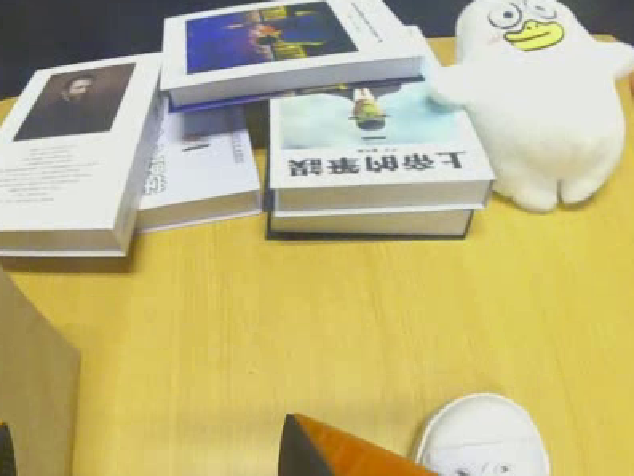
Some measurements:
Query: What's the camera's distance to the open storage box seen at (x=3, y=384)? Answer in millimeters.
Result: 229 mm
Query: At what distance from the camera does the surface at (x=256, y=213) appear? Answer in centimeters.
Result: 45.2 cm
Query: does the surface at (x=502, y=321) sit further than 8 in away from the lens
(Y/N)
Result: Y
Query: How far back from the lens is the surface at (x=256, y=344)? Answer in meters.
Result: 0.372 m
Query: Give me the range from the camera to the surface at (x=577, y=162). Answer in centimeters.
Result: 39.8 cm
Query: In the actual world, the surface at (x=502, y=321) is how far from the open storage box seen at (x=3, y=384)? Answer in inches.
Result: 13.2 in
